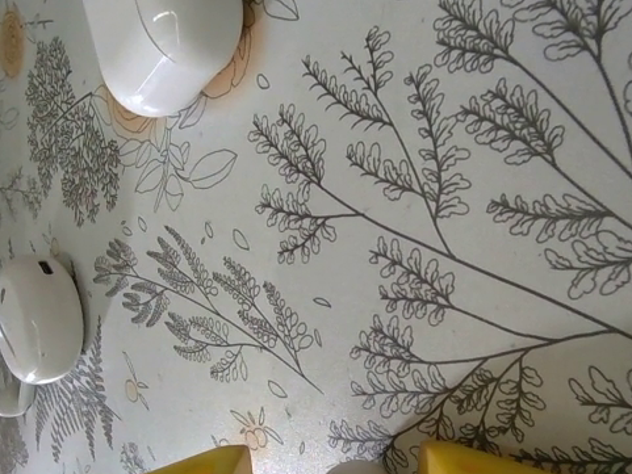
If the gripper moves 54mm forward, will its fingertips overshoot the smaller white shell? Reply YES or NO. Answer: NO
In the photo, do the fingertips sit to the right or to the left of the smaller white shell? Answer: right
